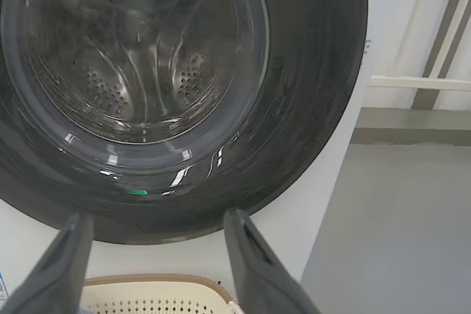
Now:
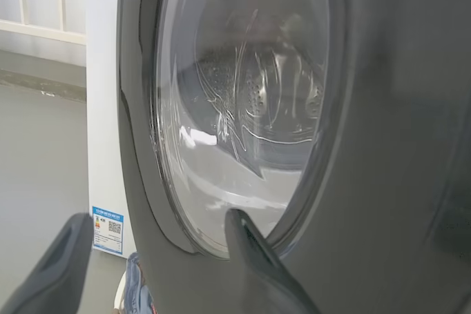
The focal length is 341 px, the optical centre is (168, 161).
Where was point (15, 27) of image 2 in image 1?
out of view
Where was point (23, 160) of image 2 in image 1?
out of view
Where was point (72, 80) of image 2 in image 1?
out of view
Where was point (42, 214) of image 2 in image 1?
out of view
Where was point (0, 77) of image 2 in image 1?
out of view
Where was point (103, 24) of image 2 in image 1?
out of view
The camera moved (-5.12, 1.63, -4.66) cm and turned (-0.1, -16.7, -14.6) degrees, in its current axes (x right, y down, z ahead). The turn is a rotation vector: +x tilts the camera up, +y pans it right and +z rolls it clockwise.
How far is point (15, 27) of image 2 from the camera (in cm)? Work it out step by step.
Match in image 1: out of view, so can't triangulate
Estimated depth ≈ 126.9 cm
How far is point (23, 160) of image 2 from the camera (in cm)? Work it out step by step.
Match in image 1: out of view, so can't triangulate
Estimated depth ≈ 95.6 cm
